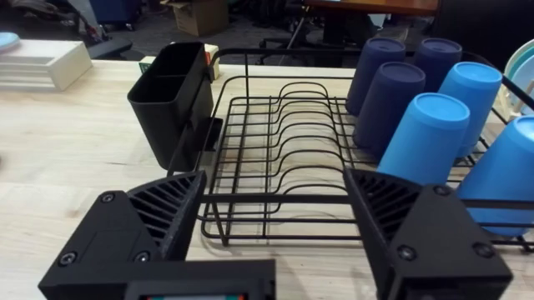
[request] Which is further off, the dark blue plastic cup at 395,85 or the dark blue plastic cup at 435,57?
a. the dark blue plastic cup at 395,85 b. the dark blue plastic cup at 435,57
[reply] b
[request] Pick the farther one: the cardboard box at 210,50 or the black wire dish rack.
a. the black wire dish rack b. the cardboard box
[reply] b
